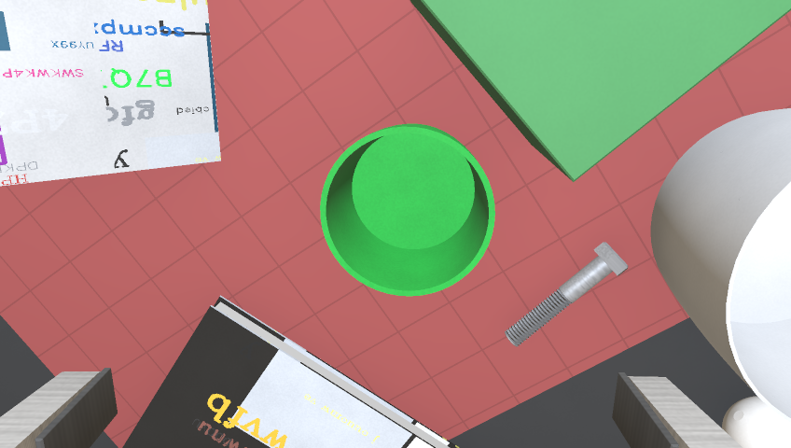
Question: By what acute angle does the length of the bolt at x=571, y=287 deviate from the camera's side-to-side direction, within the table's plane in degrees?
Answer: 45°.

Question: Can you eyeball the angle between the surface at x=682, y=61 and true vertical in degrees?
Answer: 90°.

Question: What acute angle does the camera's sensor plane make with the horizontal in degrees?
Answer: 17°.

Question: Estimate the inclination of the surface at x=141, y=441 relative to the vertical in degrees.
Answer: 90°.

